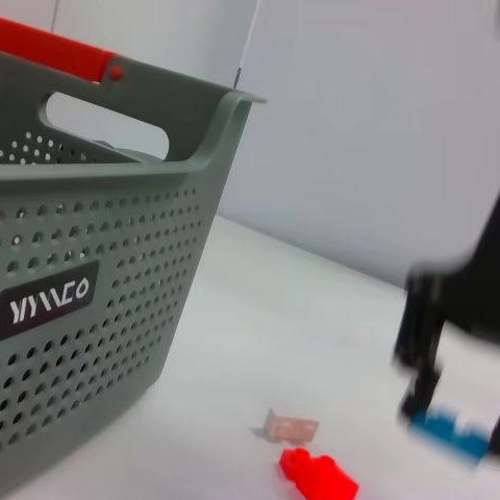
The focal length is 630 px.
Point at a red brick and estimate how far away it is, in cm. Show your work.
Location: (317, 476)
Edges: (282, 473), (346, 473)
Size in the image = 346 - 282 = 64 px
Physical size: about 3.5 cm
Depth = focal length * physical size / size in the image = 630 * 3.5 / 64 = 34.5 cm
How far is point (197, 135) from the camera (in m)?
0.41
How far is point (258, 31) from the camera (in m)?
0.85
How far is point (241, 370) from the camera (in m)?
0.48
